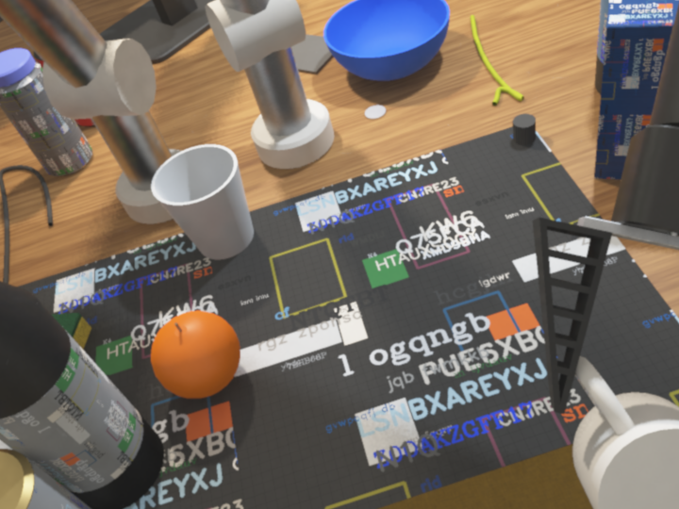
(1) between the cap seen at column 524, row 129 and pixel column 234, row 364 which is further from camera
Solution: cap seen at column 524, row 129
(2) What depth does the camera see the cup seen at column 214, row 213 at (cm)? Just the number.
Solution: 63.0
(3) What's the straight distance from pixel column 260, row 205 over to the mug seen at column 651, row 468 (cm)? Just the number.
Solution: 50.2
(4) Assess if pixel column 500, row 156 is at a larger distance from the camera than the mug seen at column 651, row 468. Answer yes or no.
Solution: Yes
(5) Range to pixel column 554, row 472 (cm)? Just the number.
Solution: 135.0
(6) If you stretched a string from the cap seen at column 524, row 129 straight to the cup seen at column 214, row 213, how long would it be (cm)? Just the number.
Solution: 32.5
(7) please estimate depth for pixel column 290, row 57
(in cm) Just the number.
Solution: 69.5
